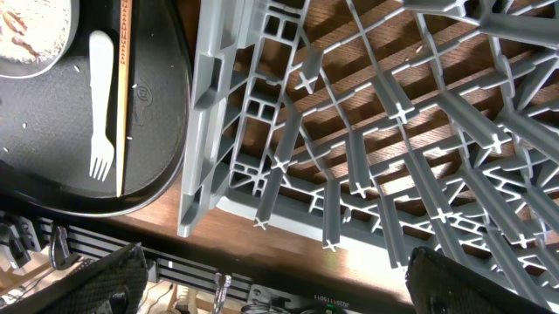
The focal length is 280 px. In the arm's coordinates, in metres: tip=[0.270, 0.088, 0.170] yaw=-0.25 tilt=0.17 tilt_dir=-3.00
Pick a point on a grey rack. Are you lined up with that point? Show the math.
Grey rack: pixel (511, 182)
Where the gripper would land: (309, 104)
Offset right in the picture ≈ 0.175 m
Offset up in the picture ≈ -0.056 m
Picture right, in the arm's axes = (cos(yaw), sin(yaw)) = (cos(-0.25), sin(-0.25)) = (0.969, -0.247)
Picture up, in the arm's axes = (-sin(yaw), cos(yaw)) = (0.247, 0.969)
Move = offset right × picture right + offset up × picture up = 0.175 × (0.969, -0.247) + (-0.056) × (0.247, 0.969) = (0.156, -0.097) m
Goal = tip + move = (0.270, 0.088) + (0.156, -0.097) = (0.426, -0.009) m
Distance to move = √(0.156² + (-0.097)²) = 0.184 m
Lined up (within 0.02 m)? 0.184 ≥ 0.02, so no
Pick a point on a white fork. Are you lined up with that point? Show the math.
White fork: pixel (101, 48)
Where the gripper would land: (309, 104)
Offset right in the picture ≈ -0.190 m
Offset up in the picture ≈ 0.041 m
Picture right, in the arm's axes = (cos(yaw), sin(yaw)) = (cos(-0.25), sin(-0.25)) = (0.969, -0.247)
Picture up, in the arm's axes = (-sin(yaw), cos(yaw)) = (0.247, 0.969)
Move = offset right × picture right + offset up × picture up = -0.190 × (0.969, -0.247) + 0.041 × (0.247, 0.969) = (-0.174, 0.087) m
Goal = tip + move = (0.270, 0.088) + (-0.174, 0.087) = (0.096, 0.175) m
Distance to move = √((-0.174)² + 0.087²) = 0.195 m
Lined up (within 0.02 m)? 0.195 ≥ 0.02, so no
